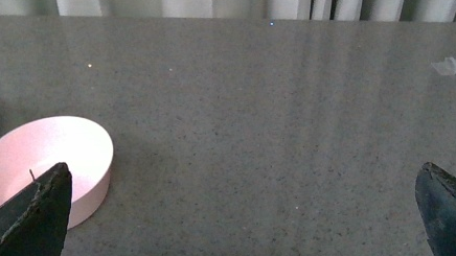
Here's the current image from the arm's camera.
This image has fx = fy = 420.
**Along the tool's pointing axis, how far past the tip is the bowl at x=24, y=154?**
The bowl at x=24, y=154: 9.7 in.

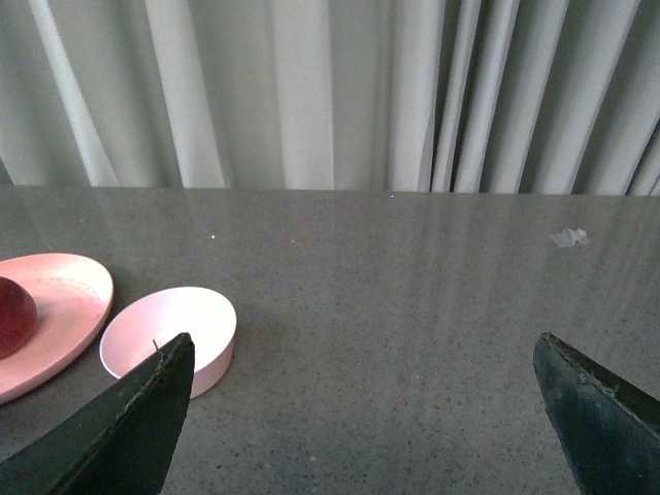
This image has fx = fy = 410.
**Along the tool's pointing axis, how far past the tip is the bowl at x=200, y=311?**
The bowl at x=200, y=311: 10.4 in.

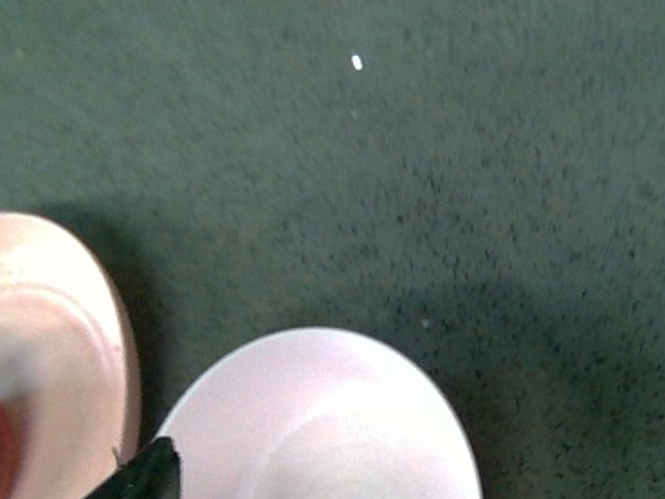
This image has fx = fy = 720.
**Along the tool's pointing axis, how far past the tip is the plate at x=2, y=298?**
The plate at x=2, y=298: 9.8 in.

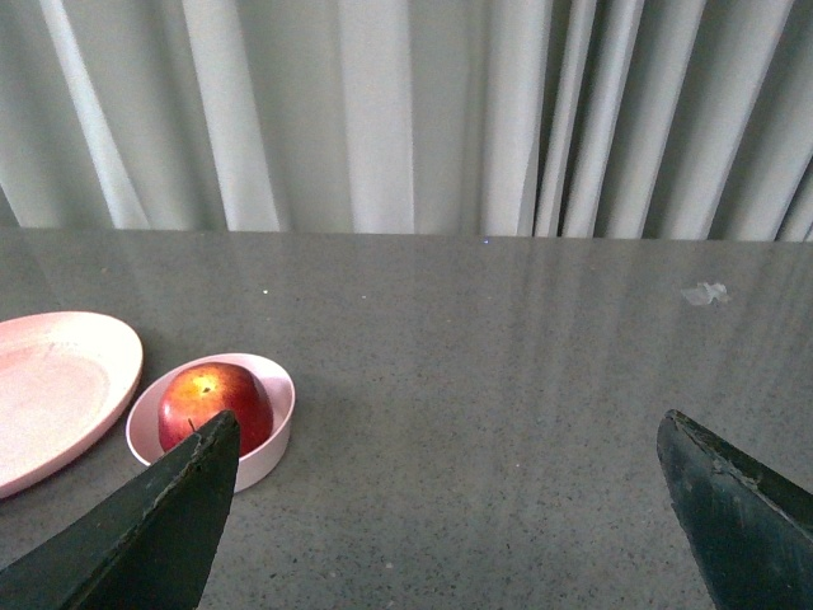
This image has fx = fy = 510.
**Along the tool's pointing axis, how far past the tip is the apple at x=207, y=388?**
The apple at x=207, y=388: 7.7 in.

